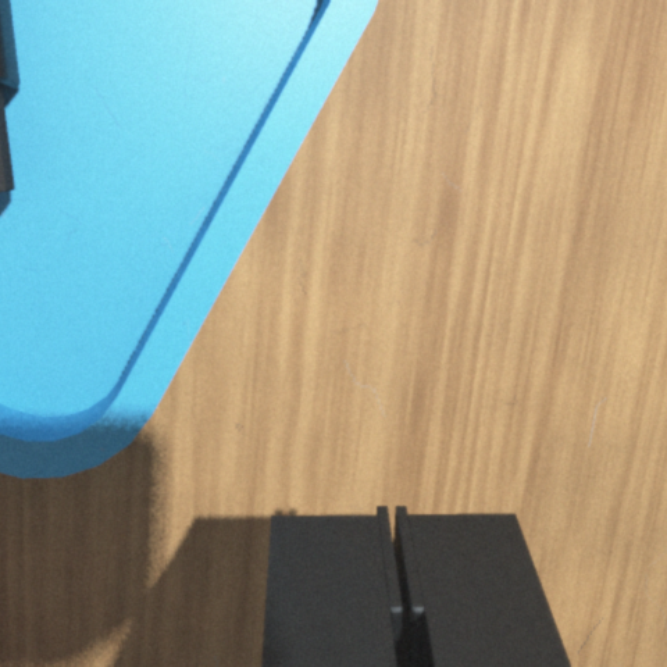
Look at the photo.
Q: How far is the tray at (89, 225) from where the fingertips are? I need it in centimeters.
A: Close to 6.8 cm.
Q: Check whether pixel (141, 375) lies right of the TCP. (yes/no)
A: no
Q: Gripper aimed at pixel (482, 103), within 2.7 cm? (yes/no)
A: no
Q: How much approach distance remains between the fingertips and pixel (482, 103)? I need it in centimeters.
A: 5.3 cm from the fingertips.
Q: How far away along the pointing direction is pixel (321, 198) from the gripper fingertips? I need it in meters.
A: Approx. 0.044 m.
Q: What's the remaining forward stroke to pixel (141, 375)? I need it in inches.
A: About 0.7 in along the axis.
